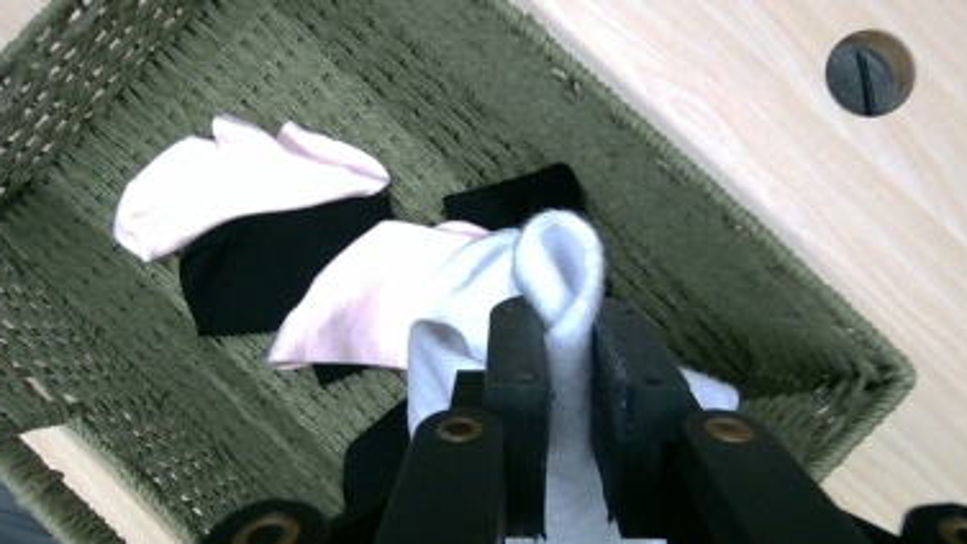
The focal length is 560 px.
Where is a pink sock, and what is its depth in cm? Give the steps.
Position in the image: (232, 173)
Endpoints: (117, 208), (343, 141)
Apparent span = √((343 − 117)² + (208 − 141)²) = 236 px
Actual span ≈ 13.0 cm
Distance = focal length × actual span ÷ apparent span = 560 × 13.0 ÷ 236 = 30.8 cm
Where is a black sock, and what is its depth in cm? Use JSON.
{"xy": [260, 273], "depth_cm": 30.6}
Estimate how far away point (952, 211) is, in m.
0.310
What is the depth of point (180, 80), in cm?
32.3
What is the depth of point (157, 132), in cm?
32.3
